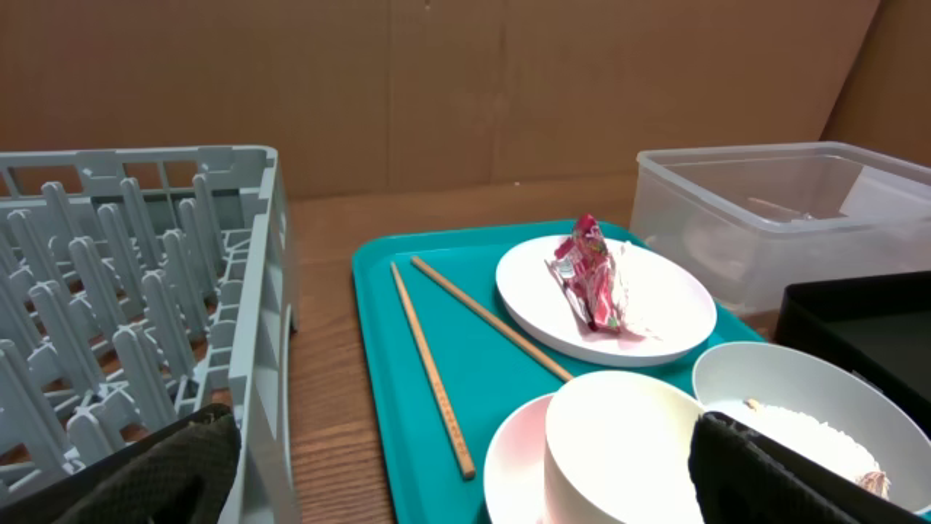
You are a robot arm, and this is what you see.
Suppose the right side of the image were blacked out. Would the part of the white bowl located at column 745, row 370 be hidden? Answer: yes
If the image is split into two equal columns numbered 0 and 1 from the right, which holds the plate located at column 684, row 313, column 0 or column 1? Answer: column 0
